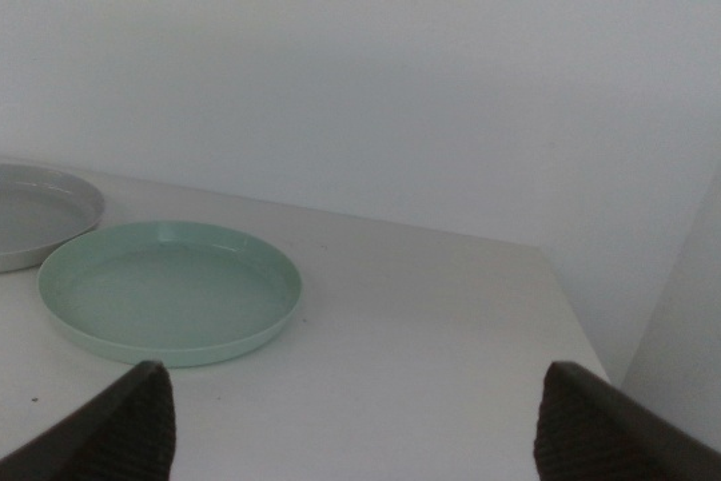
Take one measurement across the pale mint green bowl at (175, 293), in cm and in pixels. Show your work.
Actual span ≈ 17.9 cm
Opposite edges: (40, 294), (299, 294)
Apparent span = 299 − 40 = 259 px
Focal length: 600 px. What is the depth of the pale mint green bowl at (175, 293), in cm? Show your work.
Depth = focal length × actual span ÷ apparent span = 600 × 17.9 ÷ 259 = 41.5 cm
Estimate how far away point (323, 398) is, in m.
0.370
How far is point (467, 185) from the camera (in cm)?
61.8
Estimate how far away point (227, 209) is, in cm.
61.8
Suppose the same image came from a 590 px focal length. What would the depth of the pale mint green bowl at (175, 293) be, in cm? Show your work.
Depth = focal length × actual span ÷ apparent span = 590 × 17.9 ÷ 259 = 40.8 cm
